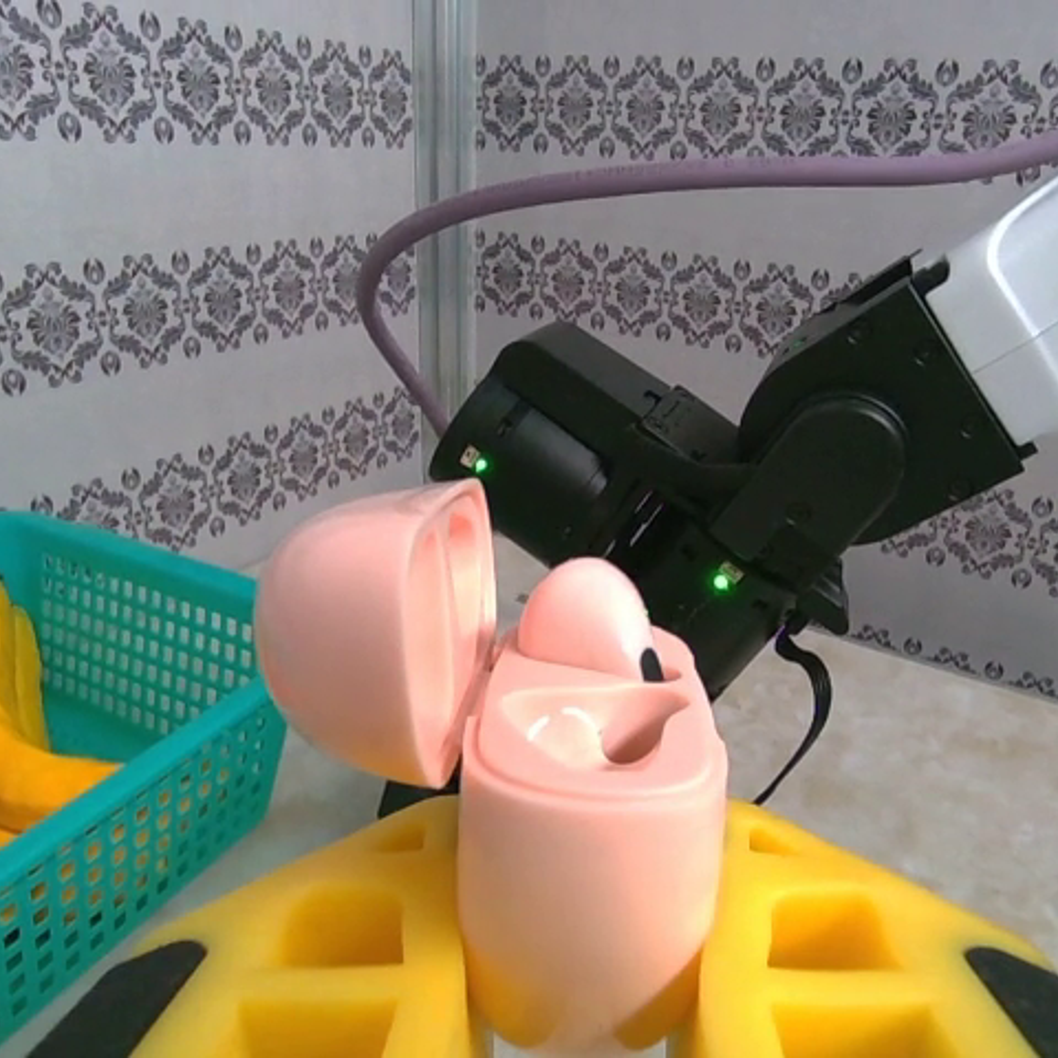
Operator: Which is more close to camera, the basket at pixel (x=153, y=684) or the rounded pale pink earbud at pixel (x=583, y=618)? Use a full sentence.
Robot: In the depth comparison of the basket at pixel (x=153, y=684) and the rounded pale pink earbud at pixel (x=583, y=618), the closer one is the rounded pale pink earbud.
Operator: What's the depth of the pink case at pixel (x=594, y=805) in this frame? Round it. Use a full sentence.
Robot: The distance between the lens and the pink case at pixel (x=594, y=805) is 6 cm.
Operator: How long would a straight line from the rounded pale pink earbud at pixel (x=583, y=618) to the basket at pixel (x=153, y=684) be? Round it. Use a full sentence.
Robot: The 3D distance between the rounded pale pink earbud at pixel (x=583, y=618) and the basket at pixel (x=153, y=684) comes to 44 cm.
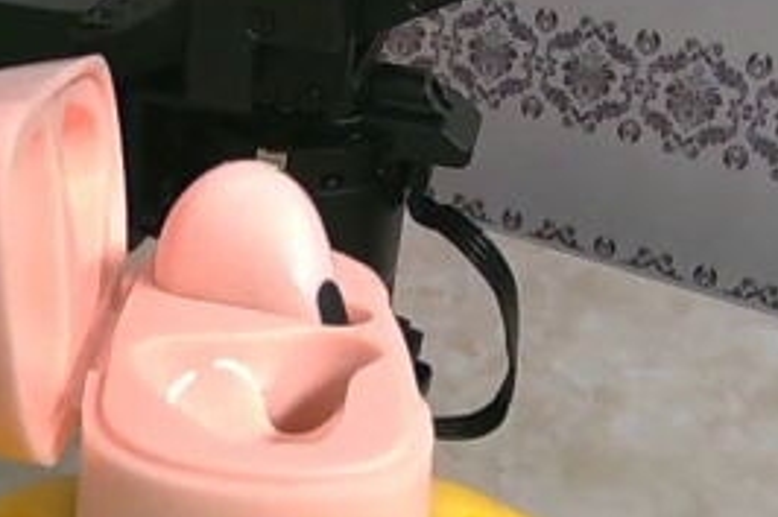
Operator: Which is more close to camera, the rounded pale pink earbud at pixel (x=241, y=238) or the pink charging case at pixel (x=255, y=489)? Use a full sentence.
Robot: In the depth comparison of the rounded pale pink earbud at pixel (x=241, y=238) and the pink charging case at pixel (x=255, y=489), the closer one is the pink charging case.
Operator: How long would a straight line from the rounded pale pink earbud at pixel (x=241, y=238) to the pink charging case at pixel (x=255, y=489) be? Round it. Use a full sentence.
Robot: The 3D distance between the rounded pale pink earbud at pixel (x=241, y=238) and the pink charging case at pixel (x=255, y=489) comes to 3 cm.
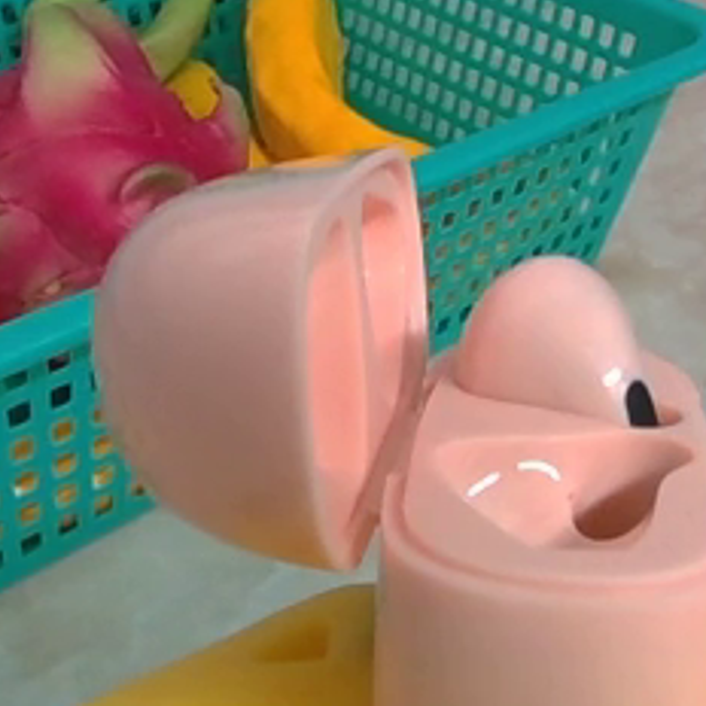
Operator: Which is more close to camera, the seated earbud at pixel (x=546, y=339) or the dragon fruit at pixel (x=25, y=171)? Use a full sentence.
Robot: In the depth comparison of the seated earbud at pixel (x=546, y=339) and the dragon fruit at pixel (x=25, y=171), the closer one is the seated earbud.
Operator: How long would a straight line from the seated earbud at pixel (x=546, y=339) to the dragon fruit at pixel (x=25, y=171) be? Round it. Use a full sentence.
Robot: The 3D distance between the seated earbud at pixel (x=546, y=339) and the dragon fruit at pixel (x=25, y=171) comes to 30 cm.
